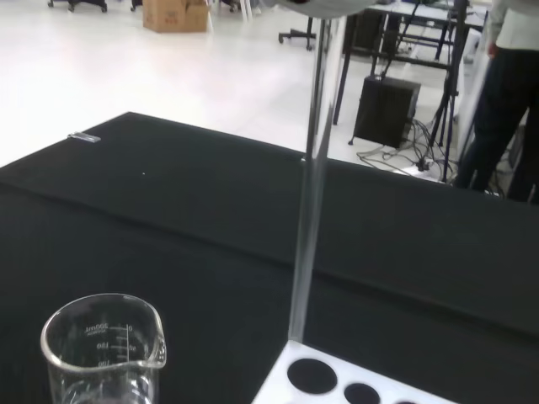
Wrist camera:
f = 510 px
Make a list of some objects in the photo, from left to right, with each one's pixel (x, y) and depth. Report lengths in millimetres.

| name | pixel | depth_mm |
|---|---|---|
| clear glass beaker | [106, 348] | 352 |
| cardboard box | [159, 16] | 4807 |
| black tripod | [293, 34] | 5291 |
| white rack with holes | [335, 380] | 417 |
| black computer tower | [386, 110] | 2988 |
| black desk | [432, 288] | 548 |

